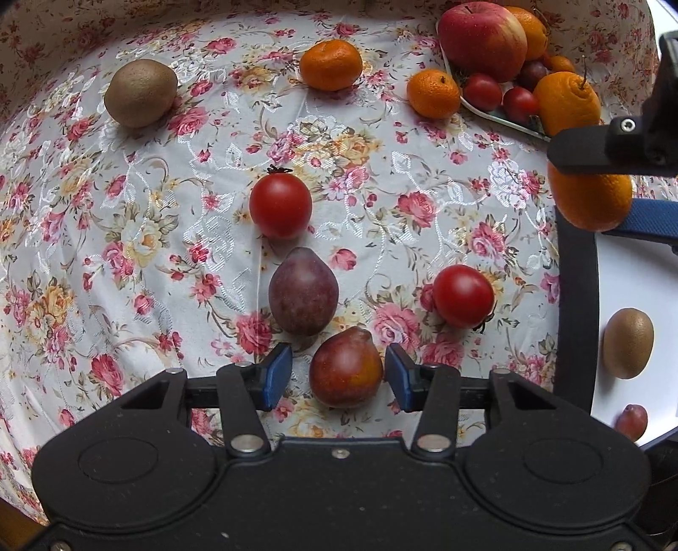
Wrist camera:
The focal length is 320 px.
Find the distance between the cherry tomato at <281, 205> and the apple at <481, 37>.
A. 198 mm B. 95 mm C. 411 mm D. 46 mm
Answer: A
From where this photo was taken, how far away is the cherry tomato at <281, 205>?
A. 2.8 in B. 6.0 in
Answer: B
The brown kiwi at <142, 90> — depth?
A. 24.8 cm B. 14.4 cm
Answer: B
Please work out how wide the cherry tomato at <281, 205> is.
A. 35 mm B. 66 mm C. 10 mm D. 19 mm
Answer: A
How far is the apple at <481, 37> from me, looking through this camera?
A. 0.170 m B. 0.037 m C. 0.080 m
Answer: A
